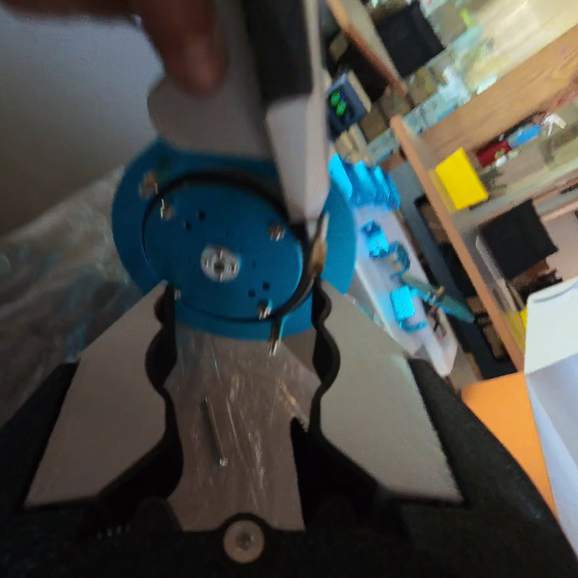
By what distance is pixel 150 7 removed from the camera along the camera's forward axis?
9.0 centimetres

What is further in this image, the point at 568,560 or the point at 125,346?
the point at 125,346

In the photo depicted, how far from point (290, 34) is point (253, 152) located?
39mm

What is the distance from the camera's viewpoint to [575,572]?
2.11 inches

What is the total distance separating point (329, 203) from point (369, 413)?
3.86 inches

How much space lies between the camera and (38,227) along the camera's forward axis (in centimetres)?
16.5

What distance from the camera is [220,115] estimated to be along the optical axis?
0.119 m

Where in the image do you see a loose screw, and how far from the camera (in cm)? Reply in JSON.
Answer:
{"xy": [215, 433], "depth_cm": 18.8}

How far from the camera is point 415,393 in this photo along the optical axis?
0.274ft

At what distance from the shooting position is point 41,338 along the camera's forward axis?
0.143 meters

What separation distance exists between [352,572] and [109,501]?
1.64 inches

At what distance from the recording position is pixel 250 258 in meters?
0.165

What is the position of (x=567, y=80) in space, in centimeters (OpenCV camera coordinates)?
(150.8, -112.6, 223.6)

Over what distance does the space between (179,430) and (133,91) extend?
25.5 cm

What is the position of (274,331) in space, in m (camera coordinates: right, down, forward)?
(-0.008, 0.024, 0.186)

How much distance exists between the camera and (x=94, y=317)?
0.166 meters

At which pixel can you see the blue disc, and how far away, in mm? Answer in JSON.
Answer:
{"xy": [228, 247], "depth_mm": 162}
